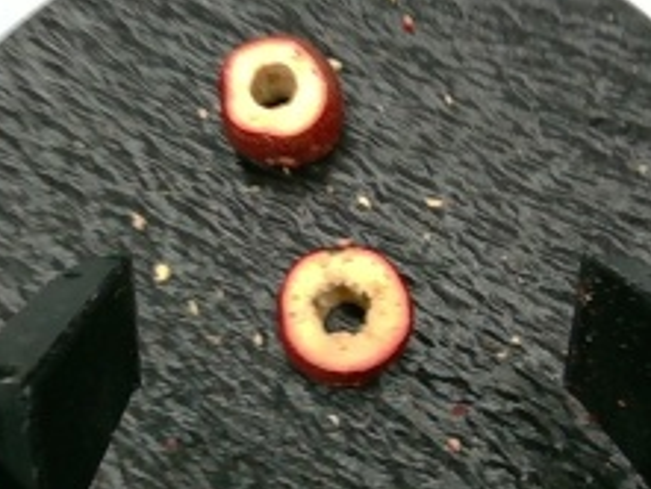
(1) Is the plate near (558, 157) out past 10 cm from the camera?
Solution: Yes.
(2) Which sits closer to the camera, the surface at (334, 57) or the surface at (131, 313), in this frame? Answer in a sentence.
Solution: Looking at the surface at (334, 57) and the surface at (131, 313), the camera sits closer to the surface at (131, 313).
(3) Could you estimate how far the surface at (549, 33) is from the camera (centimeters)? Tell me briefly.
Solution: The camera depth at the surface at (549, 33) is 15.5 cm.
